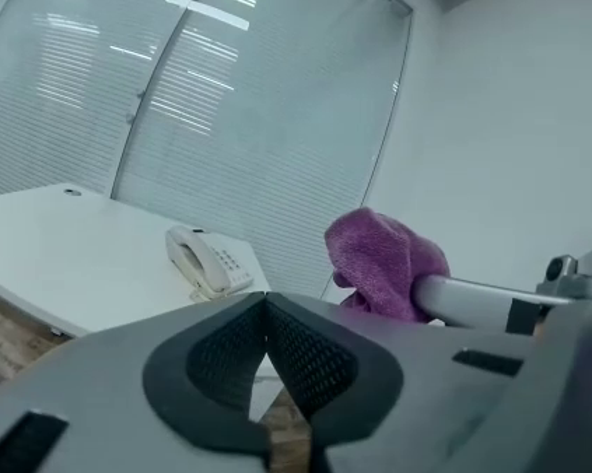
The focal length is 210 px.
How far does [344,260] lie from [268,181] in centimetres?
76.5

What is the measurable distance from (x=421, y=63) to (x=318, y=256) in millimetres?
1264

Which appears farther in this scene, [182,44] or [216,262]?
[182,44]

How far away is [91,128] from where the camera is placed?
51.4 cm

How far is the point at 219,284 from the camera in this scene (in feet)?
1.408

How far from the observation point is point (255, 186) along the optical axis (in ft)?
2.767

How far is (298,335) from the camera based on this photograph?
3.47 inches

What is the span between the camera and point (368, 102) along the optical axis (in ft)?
2.925

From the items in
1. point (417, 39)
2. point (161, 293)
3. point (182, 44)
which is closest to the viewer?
point (161, 293)

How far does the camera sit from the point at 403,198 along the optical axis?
110.2 centimetres

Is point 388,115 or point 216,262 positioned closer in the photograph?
point 216,262

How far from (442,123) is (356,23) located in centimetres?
71.2

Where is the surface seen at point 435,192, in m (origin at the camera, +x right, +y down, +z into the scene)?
(0.708, -0.191, 0.971)

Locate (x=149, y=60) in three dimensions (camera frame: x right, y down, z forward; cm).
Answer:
(-55.2, -64.7, 50.2)

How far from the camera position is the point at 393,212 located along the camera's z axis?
1107 mm

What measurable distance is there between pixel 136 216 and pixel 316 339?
794 mm

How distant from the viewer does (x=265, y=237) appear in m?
0.935

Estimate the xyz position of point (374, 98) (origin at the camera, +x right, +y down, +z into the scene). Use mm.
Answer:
(416, -666, 894)

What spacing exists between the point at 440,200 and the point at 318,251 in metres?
0.649

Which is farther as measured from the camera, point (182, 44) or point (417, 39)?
point (417, 39)

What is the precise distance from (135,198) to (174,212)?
172mm

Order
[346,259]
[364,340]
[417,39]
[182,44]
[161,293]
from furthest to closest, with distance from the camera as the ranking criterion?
[417,39], [182,44], [161,293], [346,259], [364,340]

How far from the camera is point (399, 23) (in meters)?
0.799
